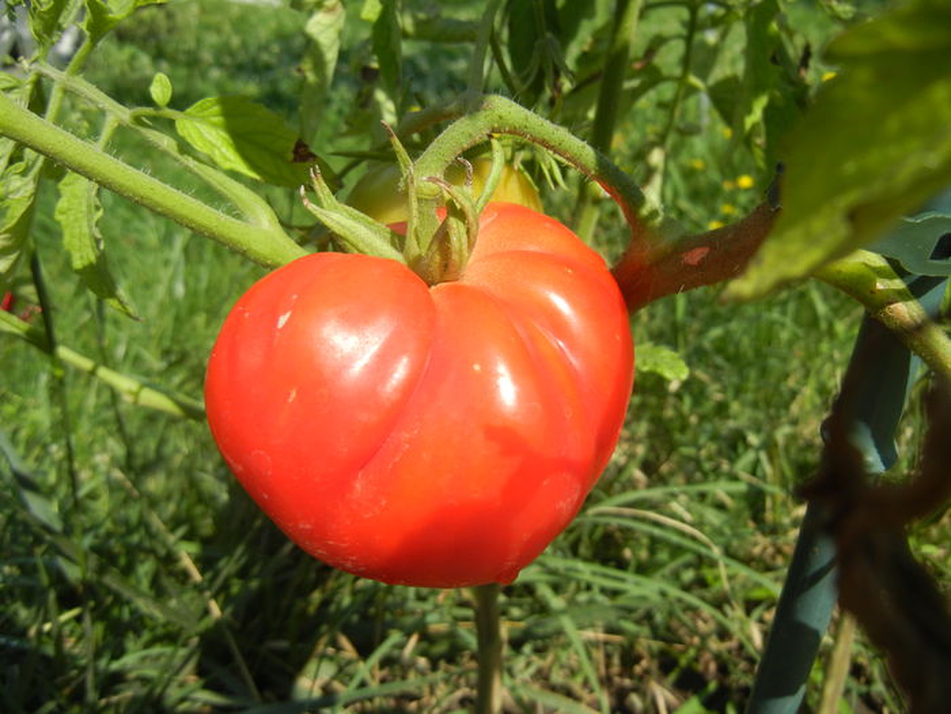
### How much jaw opening does the ripe red tomato near (425, 400) require? Tell me briefly.
About 8.9 centimeters, judging by the image.

### What's the distance from my viewpoint to the ripe red tomato near (425, 400)? Tell me briefly.
Close to 32.9 centimeters.

### From the camera, how far is the green leaf near (246, 140)? Answer in a sentence.
It's about 40.0 centimeters away.

